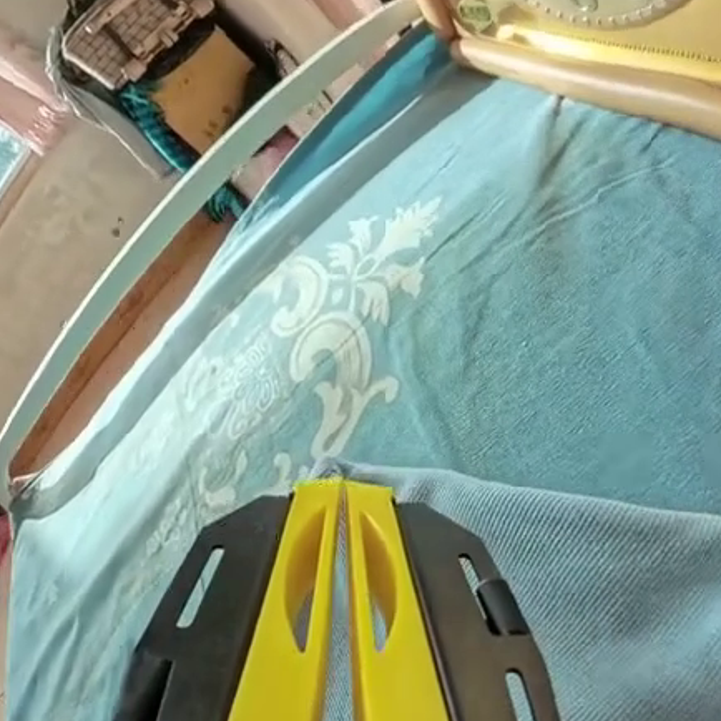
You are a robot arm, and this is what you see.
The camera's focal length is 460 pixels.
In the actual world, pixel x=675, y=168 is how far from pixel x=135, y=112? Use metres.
1.992 metres

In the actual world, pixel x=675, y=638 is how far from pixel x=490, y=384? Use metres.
0.142 metres

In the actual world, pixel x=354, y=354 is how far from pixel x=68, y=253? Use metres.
2.757 metres

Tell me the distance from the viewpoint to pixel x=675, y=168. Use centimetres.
24.3 centimetres

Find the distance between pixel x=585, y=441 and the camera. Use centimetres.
18.3 centimetres

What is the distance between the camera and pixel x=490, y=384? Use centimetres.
22.9 centimetres

